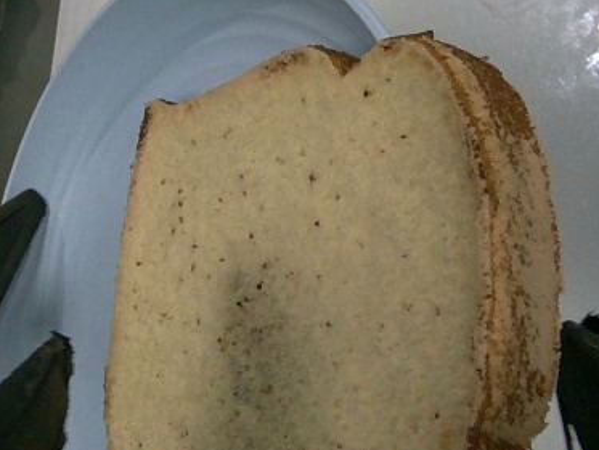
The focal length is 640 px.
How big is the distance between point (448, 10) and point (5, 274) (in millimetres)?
348

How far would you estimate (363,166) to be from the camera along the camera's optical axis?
0.115 metres

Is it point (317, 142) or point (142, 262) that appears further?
point (142, 262)

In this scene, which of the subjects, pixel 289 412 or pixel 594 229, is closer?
pixel 289 412

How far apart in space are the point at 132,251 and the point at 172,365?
0.041m

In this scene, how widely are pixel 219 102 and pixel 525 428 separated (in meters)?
0.103

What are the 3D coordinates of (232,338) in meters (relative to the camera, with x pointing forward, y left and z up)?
(0.142, 0.015, -0.025)

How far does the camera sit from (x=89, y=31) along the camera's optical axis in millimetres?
221

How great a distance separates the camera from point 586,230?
0.368 meters

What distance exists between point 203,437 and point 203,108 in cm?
8.2

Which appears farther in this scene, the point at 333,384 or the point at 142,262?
the point at 142,262

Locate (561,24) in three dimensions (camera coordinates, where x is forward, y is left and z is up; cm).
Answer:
(39.7, -15.7, 12.1)

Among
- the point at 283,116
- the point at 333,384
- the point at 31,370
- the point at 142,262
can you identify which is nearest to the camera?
the point at 31,370

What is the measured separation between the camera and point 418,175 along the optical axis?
4.07 inches

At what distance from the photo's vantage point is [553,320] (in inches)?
3.68

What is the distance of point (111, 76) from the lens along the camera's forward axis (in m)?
0.234

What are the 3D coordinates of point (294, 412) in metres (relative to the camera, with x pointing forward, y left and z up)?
(0.123, 0.001, -0.035)

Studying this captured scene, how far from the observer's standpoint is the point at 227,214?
150 millimetres

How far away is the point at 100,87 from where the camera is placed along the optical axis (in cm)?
23.6

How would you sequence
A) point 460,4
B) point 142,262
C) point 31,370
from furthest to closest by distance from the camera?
point 460,4 > point 142,262 > point 31,370

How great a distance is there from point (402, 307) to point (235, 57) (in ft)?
0.415

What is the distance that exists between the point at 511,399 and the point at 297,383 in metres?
0.045

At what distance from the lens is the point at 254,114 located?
0.481ft
